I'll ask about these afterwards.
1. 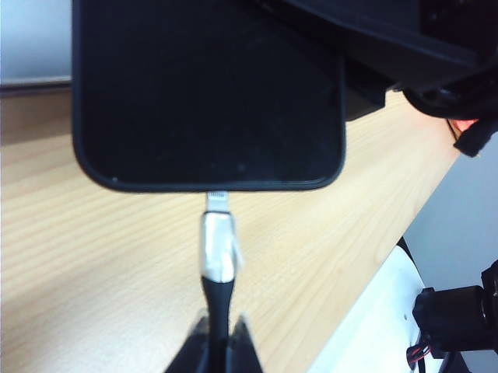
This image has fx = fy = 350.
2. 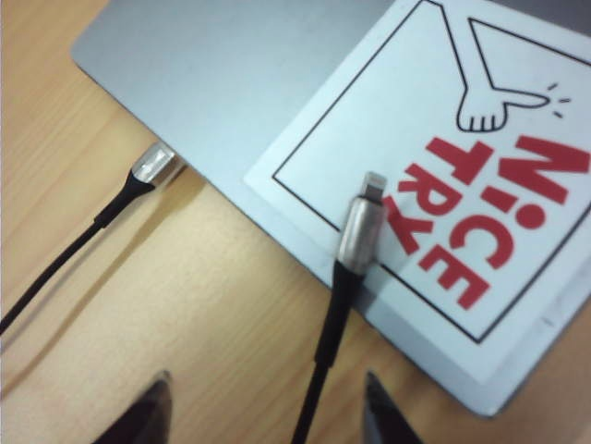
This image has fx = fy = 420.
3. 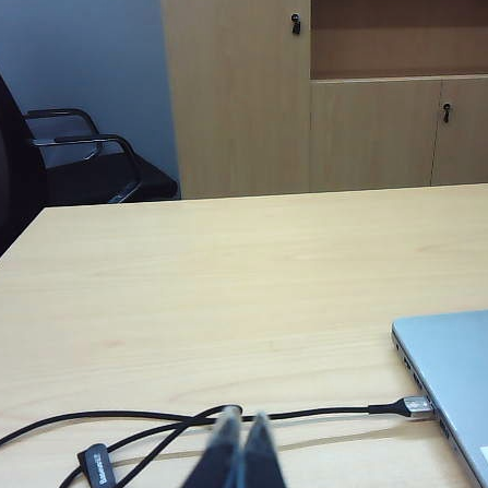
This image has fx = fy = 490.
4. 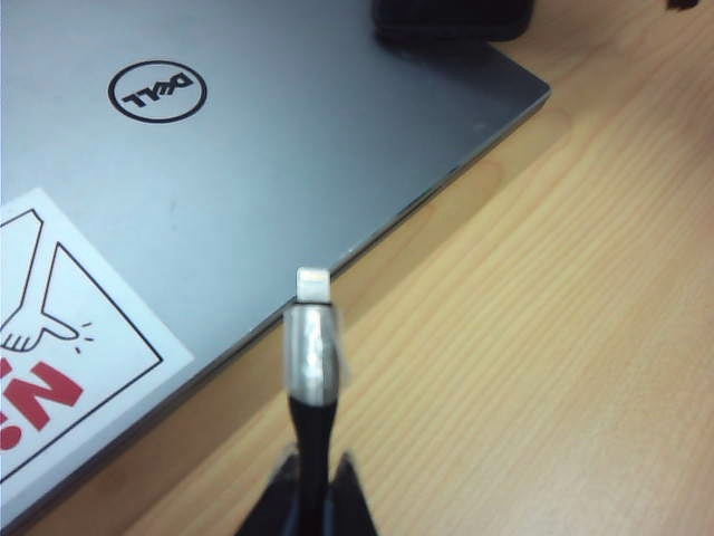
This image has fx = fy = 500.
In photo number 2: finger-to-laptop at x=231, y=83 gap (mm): 110
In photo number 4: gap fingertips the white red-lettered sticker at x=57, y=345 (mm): 108
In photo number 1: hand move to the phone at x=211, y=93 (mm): left by 2, then up by 57, then forward by 26
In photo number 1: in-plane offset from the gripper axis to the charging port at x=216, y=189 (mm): left by 1, then up by 35
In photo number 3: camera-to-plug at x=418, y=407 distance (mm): 318
